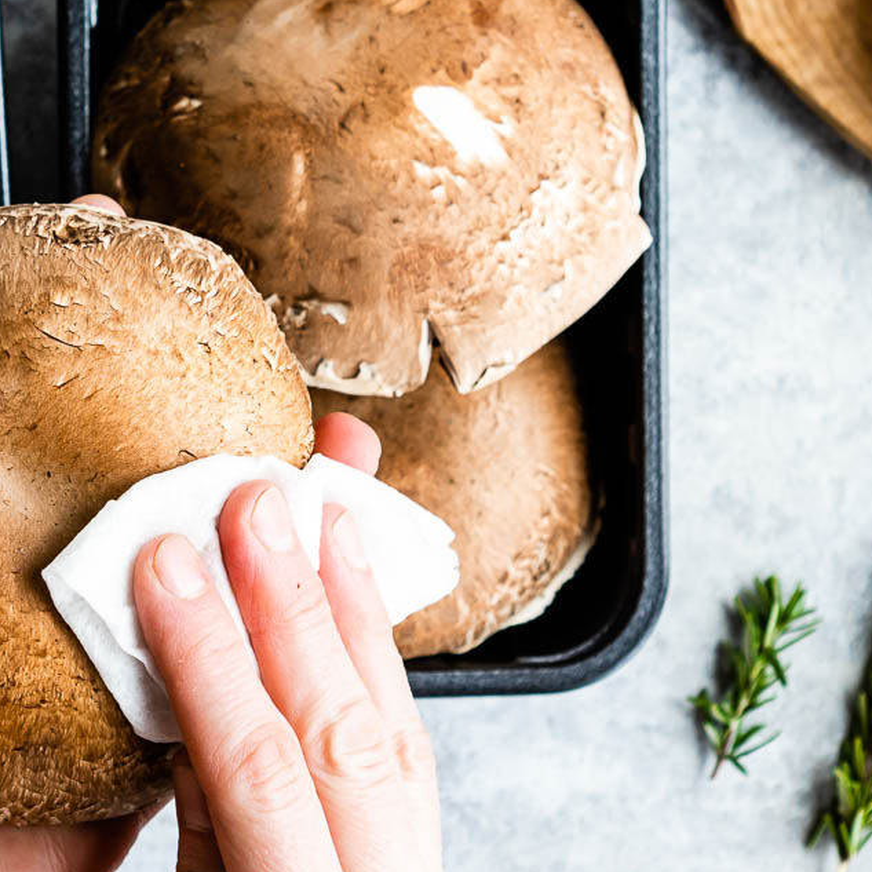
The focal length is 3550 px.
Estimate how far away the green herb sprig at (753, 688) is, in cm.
96.8
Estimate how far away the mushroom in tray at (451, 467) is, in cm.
88.9
